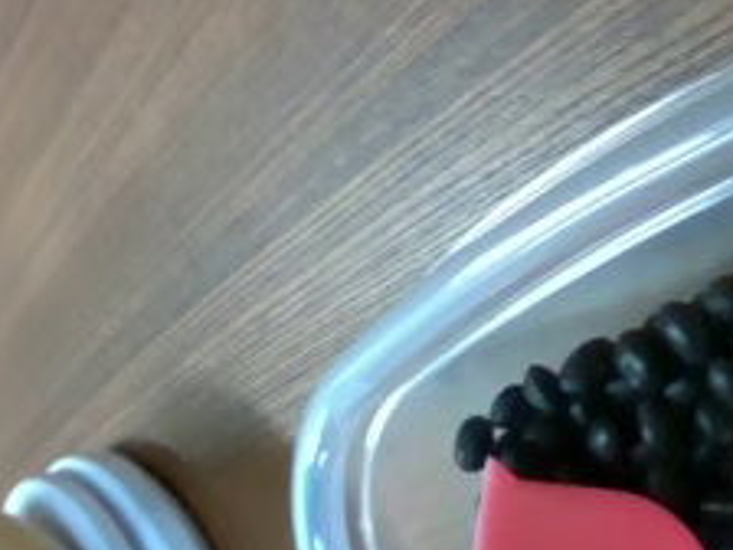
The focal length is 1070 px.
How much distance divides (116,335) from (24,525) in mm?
75

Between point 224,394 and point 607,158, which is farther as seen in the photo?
point 224,394

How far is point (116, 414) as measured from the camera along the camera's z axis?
420 millimetres

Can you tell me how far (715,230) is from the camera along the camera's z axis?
6.90 inches

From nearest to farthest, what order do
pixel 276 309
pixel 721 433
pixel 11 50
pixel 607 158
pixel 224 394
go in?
pixel 607 158 < pixel 721 433 < pixel 276 309 < pixel 224 394 < pixel 11 50

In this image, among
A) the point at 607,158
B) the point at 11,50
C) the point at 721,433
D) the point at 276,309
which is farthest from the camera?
the point at 11,50

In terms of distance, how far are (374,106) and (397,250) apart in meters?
0.036

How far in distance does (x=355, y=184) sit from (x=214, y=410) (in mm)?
115

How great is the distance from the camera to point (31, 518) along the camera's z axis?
15.48 inches

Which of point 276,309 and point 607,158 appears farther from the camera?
point 276,309

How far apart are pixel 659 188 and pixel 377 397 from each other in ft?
0.219

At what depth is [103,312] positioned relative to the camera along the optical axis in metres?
0.413

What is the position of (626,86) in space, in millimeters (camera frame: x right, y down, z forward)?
(51, -36, 205)

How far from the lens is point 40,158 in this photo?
43.1cm

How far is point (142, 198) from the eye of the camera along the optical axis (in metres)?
0.370

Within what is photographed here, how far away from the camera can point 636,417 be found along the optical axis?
6.81 inches

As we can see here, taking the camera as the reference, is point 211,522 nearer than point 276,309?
No

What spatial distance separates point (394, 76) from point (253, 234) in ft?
0.265

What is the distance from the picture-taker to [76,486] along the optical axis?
0.389 meters

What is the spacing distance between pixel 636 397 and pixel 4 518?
0.901 feet

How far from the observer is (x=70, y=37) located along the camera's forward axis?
393 millimetres

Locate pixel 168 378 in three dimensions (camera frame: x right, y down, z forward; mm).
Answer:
(-68, 37, 378)

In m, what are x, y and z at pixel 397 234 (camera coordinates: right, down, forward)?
(0.009, -0.010, 0.267)
